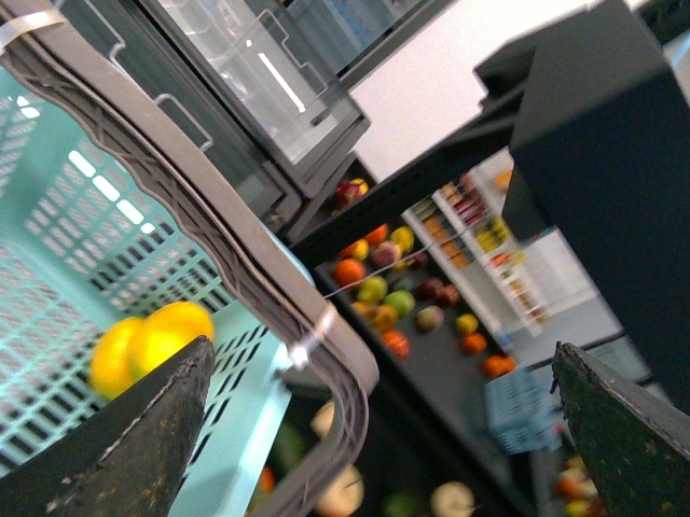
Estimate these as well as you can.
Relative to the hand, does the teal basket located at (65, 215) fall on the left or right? left
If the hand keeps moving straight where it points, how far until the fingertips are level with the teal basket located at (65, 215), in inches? 11.0 inches
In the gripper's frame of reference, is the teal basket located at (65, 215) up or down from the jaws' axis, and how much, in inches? down: 3.4 inches
